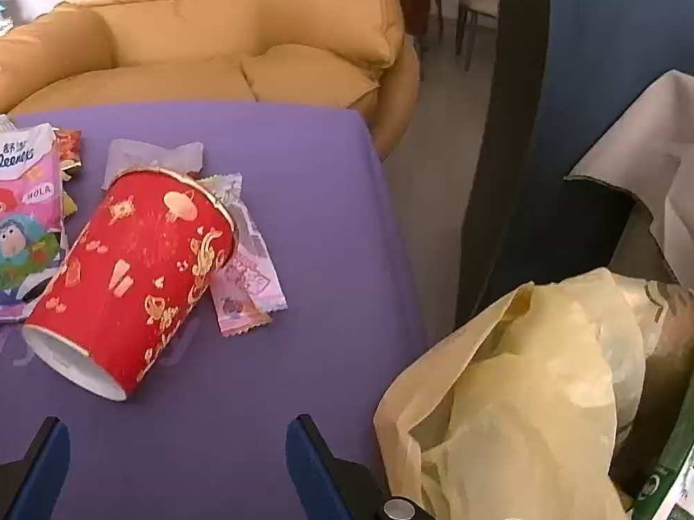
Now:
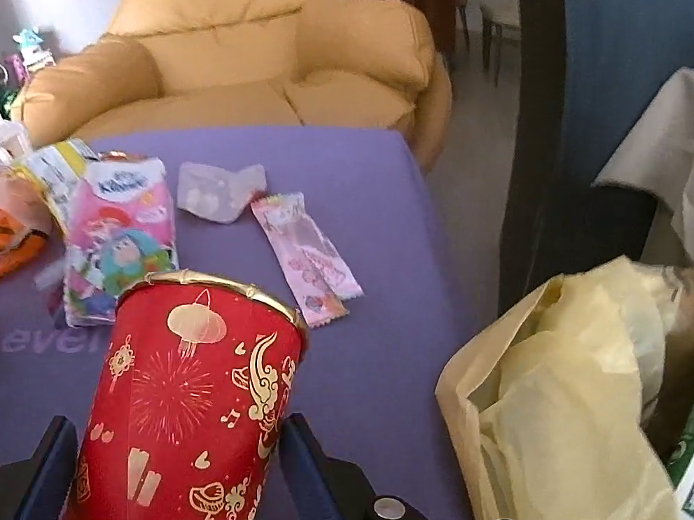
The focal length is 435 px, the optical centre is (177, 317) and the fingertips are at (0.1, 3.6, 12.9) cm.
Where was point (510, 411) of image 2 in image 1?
[459, 452]
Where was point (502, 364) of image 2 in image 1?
[455, 393]
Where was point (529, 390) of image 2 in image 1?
[484, 430]
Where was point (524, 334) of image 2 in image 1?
[483, 353]
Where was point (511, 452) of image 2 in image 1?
[456, 498]
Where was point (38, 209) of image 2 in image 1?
out of view
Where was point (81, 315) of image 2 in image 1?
out of view
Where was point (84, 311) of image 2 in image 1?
out of view
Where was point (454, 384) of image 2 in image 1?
[395, 414]
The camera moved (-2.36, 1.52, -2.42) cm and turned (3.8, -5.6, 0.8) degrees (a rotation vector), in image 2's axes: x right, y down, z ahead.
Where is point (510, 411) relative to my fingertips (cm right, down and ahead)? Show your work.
In image 1: (459, 452)
Lens distortion: large, but it mostly cancels out here
Corrected for the turn = (459, 452) rotated by (-3.8, 5.6, -0.8) degrees = (534, 491)
Disparity in y = 491 − 411 = 80 px
Pixels from centre = 491 − 317 = 174 px
Depth = (focal length × move down − pixels from centre × move ahead) ÷ disparity = (435 × 1.52 − 174 × (-2.42)) ÷ 80 = (661.2 − (-421.08)) ÷ 80 = 1082.28 ÷ 80 = 13.5 cm
Right of the camera ≈ 13.6 cm
Down from the camera ≈ 3.8 cm
From the fingertips = (right, down, depth) − fingertips = (13.6, 3.8, 13.5) − (0.1, 3.6, 12.9) = (13.5, 0.2, 0.6) cm
If I closed now, would that point be between the fingertips? no
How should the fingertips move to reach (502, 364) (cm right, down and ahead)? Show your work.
In image 1: (455, 393)
Lens distortion: large, but it mostly cancels out here
Corrected for the turn = (455, 393) rotated by (-3.8, 5.6, -0.8) degrees = (525, 425)
Disparity in y = 425 − 364 = 61 px
Pixels from centre = 425 − 317 = 108 px
Depth = (focal length × move down − pixels from centre × move ahead) ÷ disparity = (435 × 1.52 − 108 × (-2.42)) ÷ 61 = (661.2 − (-261.36)) ÷ 61 = 922.56 ÷ 61 = 15.1 cm
Right of the camera ≈ 14.3 cm
Down from the camera ≈ 2.1 cm
From the fingertips = (right, down, depth) − fingertips = (14.3, 2.1, 15.1) − (0.1, 3.6, 12.9) = (14.2, -1.5, 2.2) cm
If I closed now, would that point be between the fingertips? no
